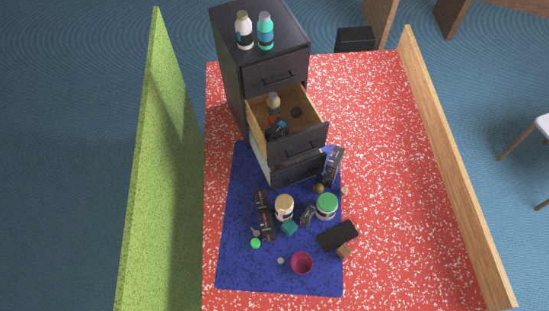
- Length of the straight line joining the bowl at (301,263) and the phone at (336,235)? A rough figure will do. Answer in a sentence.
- Taking depth into account, the bowl at (301,263) and the phone at (336,235) are 16 cm apart.
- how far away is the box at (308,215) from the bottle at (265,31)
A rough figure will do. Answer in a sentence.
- The real-world distance between the bottle at (265,31) and the box at (308,215) is approximately 63 cm.
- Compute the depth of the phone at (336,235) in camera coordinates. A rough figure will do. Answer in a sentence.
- The camera is separated from the phone at (336,235) by 131 cm.
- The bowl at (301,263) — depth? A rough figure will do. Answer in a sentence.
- The distance between the camera and the bowl at (301,263) comes out to 127 cm.
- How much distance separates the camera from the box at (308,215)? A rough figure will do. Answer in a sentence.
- Looking through the camera, the box at (308,215) is about 128 cm away.
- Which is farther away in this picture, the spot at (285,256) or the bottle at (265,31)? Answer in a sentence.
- Of the spot at (285,256) and the bottle at (265,31), the one with the larger depth is the spot at (285,256).
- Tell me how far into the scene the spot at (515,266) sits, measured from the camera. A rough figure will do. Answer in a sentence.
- The range from the camera to the spot at (515,266) is 210 cm.
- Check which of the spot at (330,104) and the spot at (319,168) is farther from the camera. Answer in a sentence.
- Between the spot at (319,168) and the spot at (330,104), the one that lies farther from the camera is the spot at (330,104).
